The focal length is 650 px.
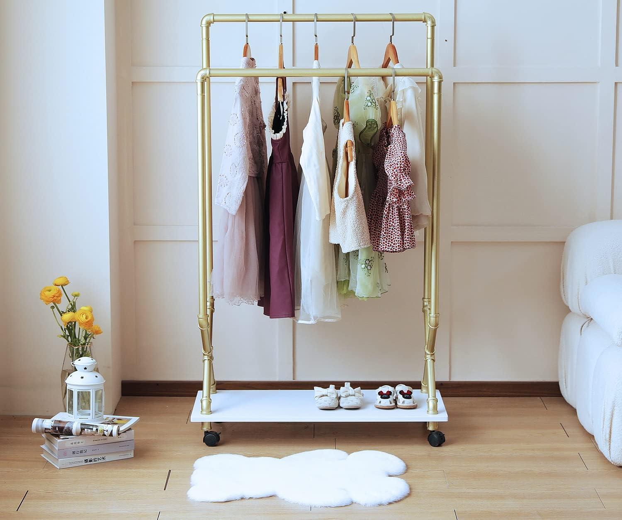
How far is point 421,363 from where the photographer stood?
2.77m

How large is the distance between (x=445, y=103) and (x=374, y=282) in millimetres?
893

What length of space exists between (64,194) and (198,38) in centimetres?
82

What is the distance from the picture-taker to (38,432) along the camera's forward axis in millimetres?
2160

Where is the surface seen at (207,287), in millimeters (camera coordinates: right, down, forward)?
(-362, 98, 2279)

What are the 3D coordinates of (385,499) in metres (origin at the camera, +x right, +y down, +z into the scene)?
(0.22, 0.70, 1.91)

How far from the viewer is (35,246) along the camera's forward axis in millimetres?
2514

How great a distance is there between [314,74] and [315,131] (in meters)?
0.19

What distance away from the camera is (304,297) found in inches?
88.0

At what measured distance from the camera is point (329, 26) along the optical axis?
8.52 feet

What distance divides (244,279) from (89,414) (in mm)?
702

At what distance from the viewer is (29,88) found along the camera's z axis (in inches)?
96.7

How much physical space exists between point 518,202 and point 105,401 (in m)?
1.85

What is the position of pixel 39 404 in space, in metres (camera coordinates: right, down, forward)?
(-1.07, 0.57, 2.56)

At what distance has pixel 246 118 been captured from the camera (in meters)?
2.21

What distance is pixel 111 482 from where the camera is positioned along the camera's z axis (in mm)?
2025

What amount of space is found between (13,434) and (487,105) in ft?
7.29

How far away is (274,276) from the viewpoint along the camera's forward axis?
7.45 feet

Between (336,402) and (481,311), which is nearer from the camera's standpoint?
(336,402)
